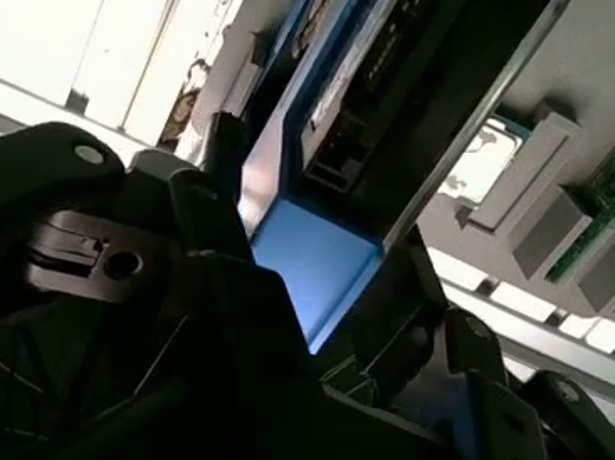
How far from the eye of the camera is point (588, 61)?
257 mm

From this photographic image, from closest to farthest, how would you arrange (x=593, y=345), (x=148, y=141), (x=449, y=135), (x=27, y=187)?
(x=27, y=187) < (x=449, y=135) < (x=148, y=141) < (x=593, y=345)

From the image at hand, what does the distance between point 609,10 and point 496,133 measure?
5.8 centimetres

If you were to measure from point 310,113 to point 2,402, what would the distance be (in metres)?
1.540

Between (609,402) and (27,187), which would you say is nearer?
(27,187)

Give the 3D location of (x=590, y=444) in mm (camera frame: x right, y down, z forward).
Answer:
(46, 35, 111)

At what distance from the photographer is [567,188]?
0.927 feet

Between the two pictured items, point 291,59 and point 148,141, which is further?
point 148,141

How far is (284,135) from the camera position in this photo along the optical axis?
0.424 ft

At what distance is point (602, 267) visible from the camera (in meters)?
0.293

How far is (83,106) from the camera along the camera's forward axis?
10.56 inches

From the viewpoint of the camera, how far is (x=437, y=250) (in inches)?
11.63

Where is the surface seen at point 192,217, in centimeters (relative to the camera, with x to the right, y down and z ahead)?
(-1.9, -0.2, 10.8)

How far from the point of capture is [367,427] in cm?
8.9

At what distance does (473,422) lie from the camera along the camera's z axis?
0.094 meters

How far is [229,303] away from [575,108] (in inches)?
8.62

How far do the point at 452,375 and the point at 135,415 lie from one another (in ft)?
0.182

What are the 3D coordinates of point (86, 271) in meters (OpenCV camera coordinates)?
(-0.035, 0.007, 0.103)

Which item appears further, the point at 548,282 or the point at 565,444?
the point at 548,282

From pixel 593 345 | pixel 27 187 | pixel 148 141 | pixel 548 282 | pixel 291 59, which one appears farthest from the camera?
pixel 593 345

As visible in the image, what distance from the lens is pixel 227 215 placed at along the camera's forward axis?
0.114 metres

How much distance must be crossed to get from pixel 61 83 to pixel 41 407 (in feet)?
4.489

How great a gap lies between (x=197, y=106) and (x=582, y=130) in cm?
14.7
